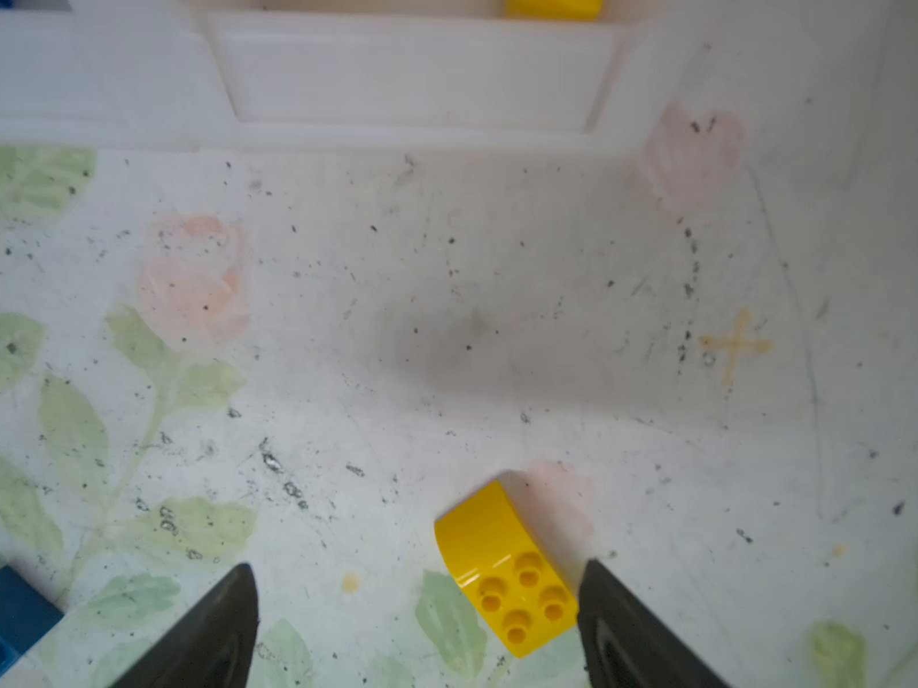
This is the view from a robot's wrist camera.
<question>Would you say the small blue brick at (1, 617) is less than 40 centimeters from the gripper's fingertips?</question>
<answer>Yep.</answer>
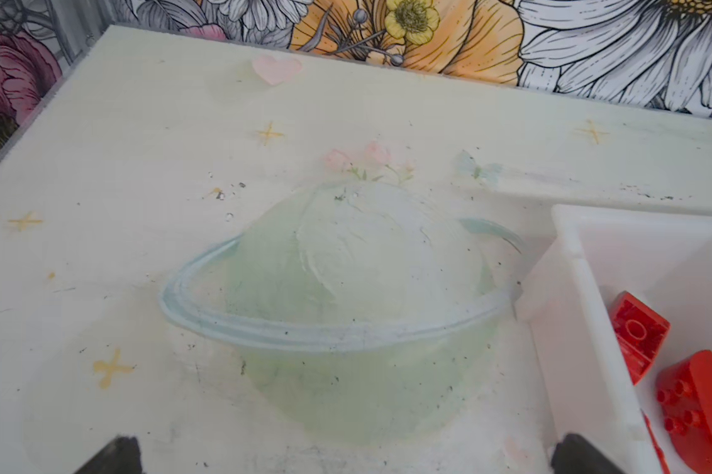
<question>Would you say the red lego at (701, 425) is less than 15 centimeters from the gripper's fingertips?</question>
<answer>Nope.</answer>
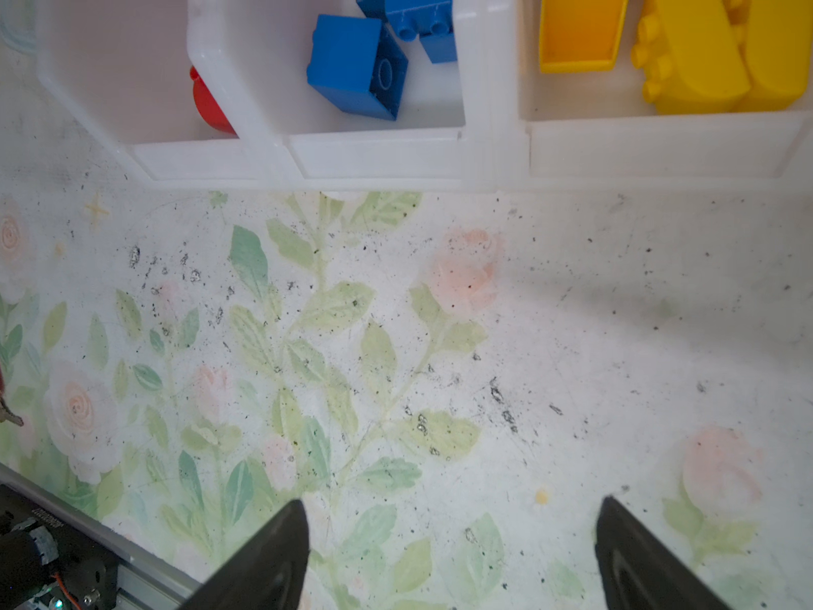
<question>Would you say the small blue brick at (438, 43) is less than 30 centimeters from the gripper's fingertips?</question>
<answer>Yep.</answer>
